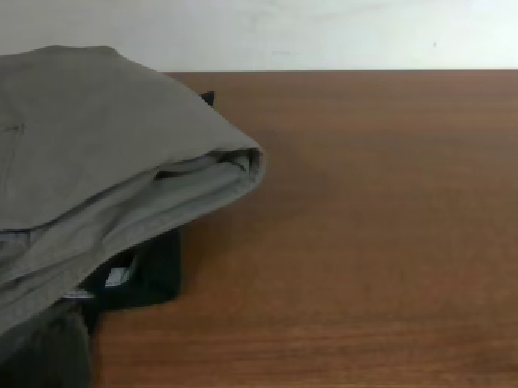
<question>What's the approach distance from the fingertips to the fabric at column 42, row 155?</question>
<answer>20.5 centimetres.</answer>
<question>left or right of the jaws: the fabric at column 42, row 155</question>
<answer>Left.</answer>
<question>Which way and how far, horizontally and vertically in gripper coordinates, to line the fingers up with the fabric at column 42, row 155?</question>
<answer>Left: 18.1 centimetres / down: 6.4 centimetres.</answer>
